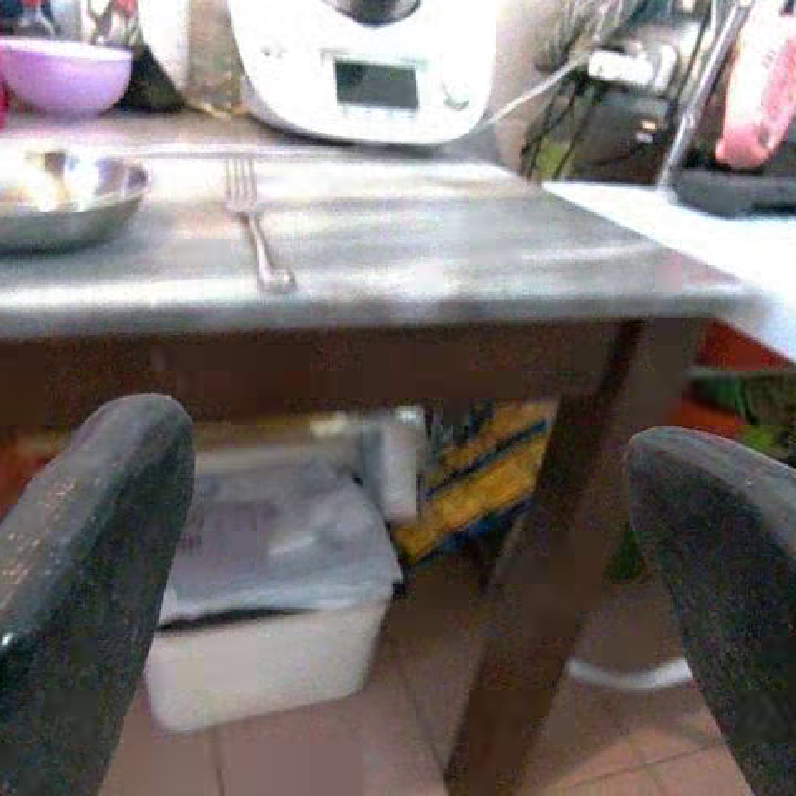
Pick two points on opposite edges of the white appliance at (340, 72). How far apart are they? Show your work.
True size ≈ 27.3 cm
Edges: (246, 72), (491, 72)
Size in pixels = 491 - 246 = 245 px
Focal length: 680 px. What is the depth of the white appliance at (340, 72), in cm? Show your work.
Distance = focal length * true size / size in pixels = 680 * 27.3 / 245 = 75.8 cm
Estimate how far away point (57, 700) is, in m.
0.061
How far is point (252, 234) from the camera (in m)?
0.427
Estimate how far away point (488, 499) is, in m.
0.948
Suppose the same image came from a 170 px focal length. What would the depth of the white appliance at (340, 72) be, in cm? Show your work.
Distance = focal length * true size / size in pixels = 170 * 27.3 / 245 = 18.9 cm
